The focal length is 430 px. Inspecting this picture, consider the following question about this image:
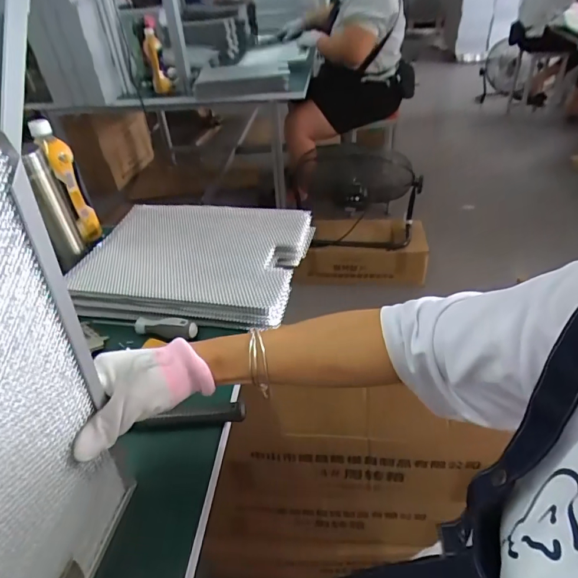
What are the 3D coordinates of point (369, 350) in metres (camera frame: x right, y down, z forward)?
(0.072, 0.055, 0.382)

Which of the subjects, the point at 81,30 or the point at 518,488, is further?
the point at 81,30

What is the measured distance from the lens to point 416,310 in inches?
15.12

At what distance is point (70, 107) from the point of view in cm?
169.0

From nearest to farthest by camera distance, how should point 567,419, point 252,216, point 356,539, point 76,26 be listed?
1. point 567,419
2. point 252,216
3. point 356,539
4. point 76,26

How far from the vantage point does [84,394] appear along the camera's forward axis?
0.310 m

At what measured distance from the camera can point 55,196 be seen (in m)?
0.679

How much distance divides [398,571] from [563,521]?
0.315 metres

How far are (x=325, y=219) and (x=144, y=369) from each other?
1612mm

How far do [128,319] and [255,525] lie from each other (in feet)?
1.644

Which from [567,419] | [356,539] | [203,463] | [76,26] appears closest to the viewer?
[567,419]

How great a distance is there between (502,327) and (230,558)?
83.8 centimetres

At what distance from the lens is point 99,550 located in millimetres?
375

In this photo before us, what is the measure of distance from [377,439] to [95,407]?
44.9cm

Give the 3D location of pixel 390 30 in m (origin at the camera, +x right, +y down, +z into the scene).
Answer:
(0.428, -1.092, 1.810)

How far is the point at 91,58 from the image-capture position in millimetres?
1539

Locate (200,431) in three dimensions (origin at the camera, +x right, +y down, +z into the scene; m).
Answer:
(-0.097, 0.156, 0.468)

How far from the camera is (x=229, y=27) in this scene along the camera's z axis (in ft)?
6.516

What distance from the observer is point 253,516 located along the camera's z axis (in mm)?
825

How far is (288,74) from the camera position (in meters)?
1.530

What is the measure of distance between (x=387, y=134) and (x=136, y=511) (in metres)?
2.069

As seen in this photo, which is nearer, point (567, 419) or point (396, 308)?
point (567, 419)

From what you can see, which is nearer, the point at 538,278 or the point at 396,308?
the point at 538,278
